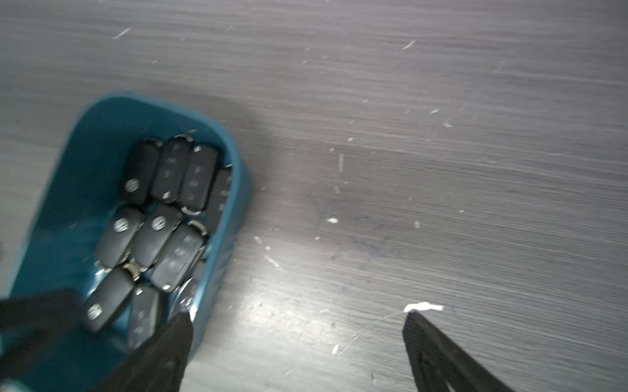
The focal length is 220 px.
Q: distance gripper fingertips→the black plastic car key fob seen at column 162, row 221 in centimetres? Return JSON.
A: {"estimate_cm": 19.3}
